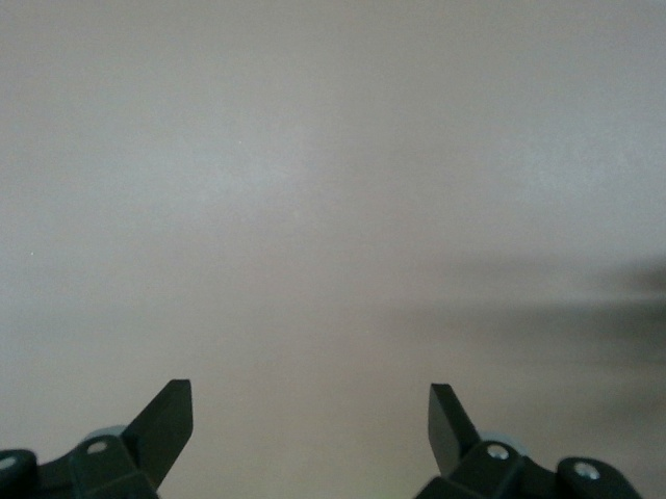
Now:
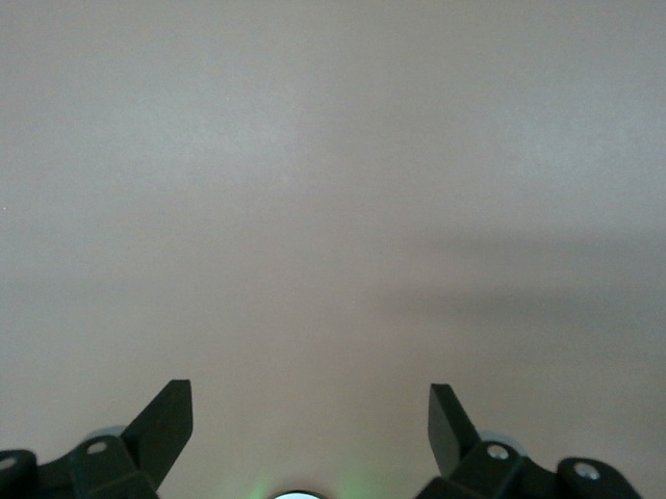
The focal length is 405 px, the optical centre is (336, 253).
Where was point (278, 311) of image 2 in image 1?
[294, 344]
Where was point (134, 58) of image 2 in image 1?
[153, 109]
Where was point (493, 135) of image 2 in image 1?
[496, 164]
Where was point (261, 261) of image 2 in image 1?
[276, 295]
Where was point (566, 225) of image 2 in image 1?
[574, 247]
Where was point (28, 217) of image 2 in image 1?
[54, 261]
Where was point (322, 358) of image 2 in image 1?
[338, 389]
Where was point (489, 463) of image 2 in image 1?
on the gripper
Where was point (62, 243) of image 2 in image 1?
[86, 285]
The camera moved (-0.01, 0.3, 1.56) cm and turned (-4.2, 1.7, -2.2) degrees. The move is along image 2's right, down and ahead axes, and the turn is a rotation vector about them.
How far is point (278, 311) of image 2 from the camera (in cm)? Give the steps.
Match in image 1: (294, 344)
Lens distortion: small
Without the rotation = (294, 344) rotated by (4.2, -1.7, 2.2) degrees = (280, 312)
Disparity in x = 280 - 278 = 2 px, too small to triangulate
Depth ≈ 62.4 cm
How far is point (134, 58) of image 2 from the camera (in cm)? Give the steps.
Match in image 1: (153, 109)
Lens distortion: small
Without the rotation = (153, 109) rotated by (4.2, -1.7, 2.2) degrees = (139, 65)
Disparity in y = 65 - 58 = 7 px, too small to triangulate
Depth ≈ 56.9 cm
